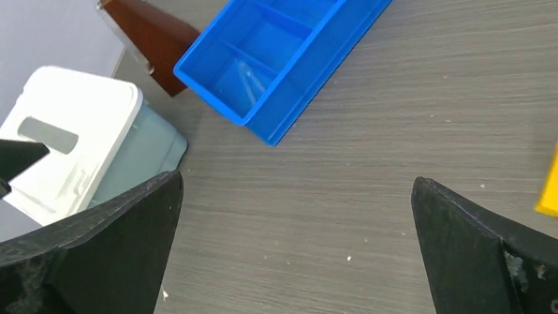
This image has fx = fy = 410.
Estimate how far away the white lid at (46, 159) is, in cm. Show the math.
True size ≈ 21.3 cm
Opposite edges: (19, 209), (93, 75)
Size in the image = √((93 - 19)² + (209 - 75)²) = 153 px
Depth = focal length × true size / size in the image = 410 × 21.3 / 153 = 57.1 cm
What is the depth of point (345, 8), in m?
0.550
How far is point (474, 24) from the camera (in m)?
0.539
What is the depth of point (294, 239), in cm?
52.3
